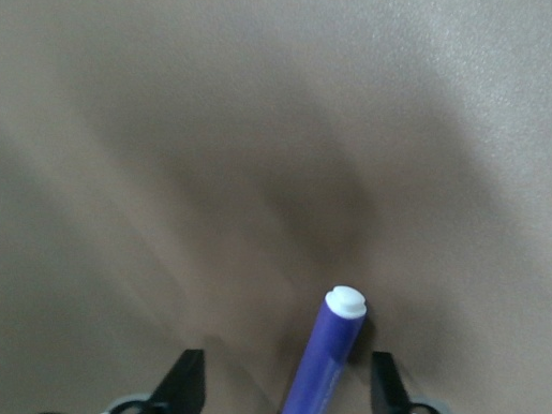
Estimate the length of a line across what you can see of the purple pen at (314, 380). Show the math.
Actual size ≈ 1.4 cm
Edge pixels: (295, 372), (333, 388)
Size in the image = sqrt((333 - 295)^2 + (388 - 372)^2) = 41 px
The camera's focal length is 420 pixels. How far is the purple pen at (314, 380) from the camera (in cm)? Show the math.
Depth = focal length * actual size / size in the image = 420 * 1.4 / 41 = 14.3 cm
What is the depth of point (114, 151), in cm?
14.1
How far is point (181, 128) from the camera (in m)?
0.14
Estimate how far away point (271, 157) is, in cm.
13.4
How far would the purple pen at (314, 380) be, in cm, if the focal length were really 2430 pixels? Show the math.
Depth = focal length * actual size / size in the image = 2430 * 1.4 / 41 = 83.0 cm
